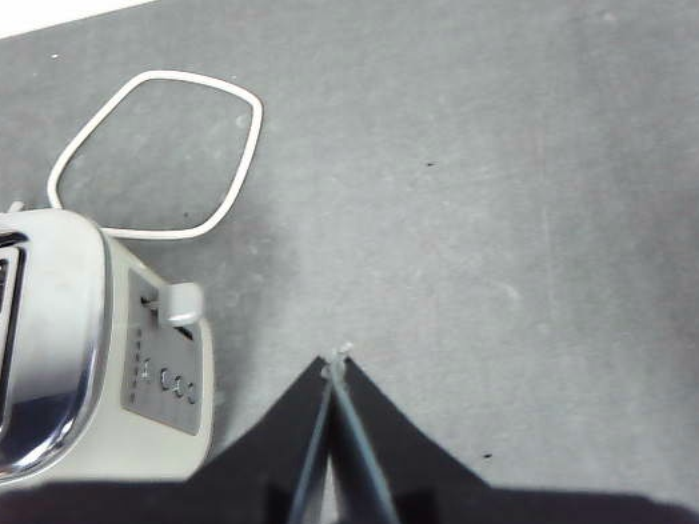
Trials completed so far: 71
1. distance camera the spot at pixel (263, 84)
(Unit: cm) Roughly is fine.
about 60 centimetres
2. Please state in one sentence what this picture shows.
The picture shows a cream and chrome toaster with a white cord on a grey surface, with a dark gripper visible at the bottom edge.
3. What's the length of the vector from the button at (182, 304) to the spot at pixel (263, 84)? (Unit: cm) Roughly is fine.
about 32 centimetres
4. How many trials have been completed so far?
71 trials
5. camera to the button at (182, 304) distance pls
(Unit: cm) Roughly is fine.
about 35 centimetres
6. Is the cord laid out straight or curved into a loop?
The cord is curved into a loop.
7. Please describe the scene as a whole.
A cream-coloured toaster with a shiny metal top stands at the left on a grey, slightly marked surface, and a white cord lies behind it. The dark fingers of a gripper extend into view from the bottom edge. The rest of the surface is largely empty apart from a few small specks.
